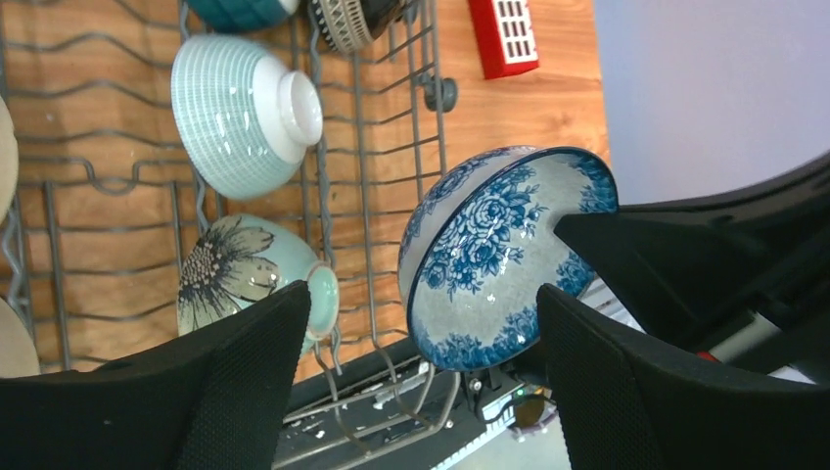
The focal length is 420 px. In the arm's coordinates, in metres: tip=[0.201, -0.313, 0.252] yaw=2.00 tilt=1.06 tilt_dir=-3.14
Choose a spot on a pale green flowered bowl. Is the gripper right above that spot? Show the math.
Pale green flowered bowl: at (249, 257)
Where the gripper would land: (247, 270)
Gap right in the picture ~ -0.022 m
Gap up in the picture ~ 0.011 m
Picture right, in the arm's axes = (cos(yaw), sin(yaw)) = (cos(2.00), sin(2.00)) = (-0.416, 0.909)
Picture up, in the arm's axes = (-sin(yaw), cos(yaw)) = (-0.909, -0.416)
Move = gap right * picture right + gap up * picture up = -0.022 * (-0.416, 0.909) + 0.011 * (-0.909, -0.416) = (-0.001, -0.025) m
New position = tip + move = (0.201, -0.313) + (-0.001, -0.025) = (0.200, -0.338) m
Distance to move = sqrt((-0.001)**2 + (-0.025)**2) = 0.025 m
Lined up (within 0.02 m)? 0.025 >= 0.02, so no
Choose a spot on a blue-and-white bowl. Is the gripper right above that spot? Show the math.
Blue-and-white bowl: at (483, 250)
Where the gripper would land: (247, 270)
Gap right in the picture ~ 0.079 m
Gap up in the picture ~ 0.018 m
Picture right, in the arm's axes = (cos(yaw), sin(yaw)) = (cos(2.00), sin(2.00)) = (-0.416, 0.909)
Picture up, in the arm's axes = (-sin(yaw), cos(yaw)) = (-0.909, -0.416)
Move = gap right * picture right + gap up * picture up = 0.079 * (-0.416, 0.909) + 0.018 * (-0.909, -0.416) = (-0.049, 0.064) m
New position = tip + move = (0.201, -0.313) + (-0.049, 0.064) = (0.152, -0.249) m
Distance to move = sqrt((-0.049)**2 + 0.064**2) = 0.081 m
Lined up (within 0.02 m)? 0.081 >= 0.02, so no
